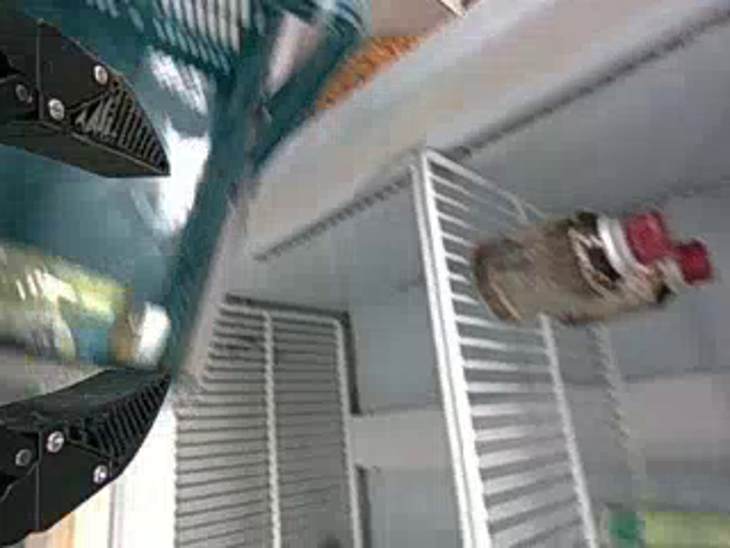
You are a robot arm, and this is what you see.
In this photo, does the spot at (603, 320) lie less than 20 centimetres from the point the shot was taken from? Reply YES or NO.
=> NO.
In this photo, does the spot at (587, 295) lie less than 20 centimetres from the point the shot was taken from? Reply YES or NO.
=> NO.
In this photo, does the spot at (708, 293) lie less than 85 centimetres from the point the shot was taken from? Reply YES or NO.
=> YES.
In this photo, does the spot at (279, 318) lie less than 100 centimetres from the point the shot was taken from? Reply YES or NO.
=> YES.
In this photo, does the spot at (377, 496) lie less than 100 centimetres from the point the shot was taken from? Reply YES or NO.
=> YES.
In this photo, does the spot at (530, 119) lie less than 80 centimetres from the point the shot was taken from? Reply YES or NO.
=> YES.
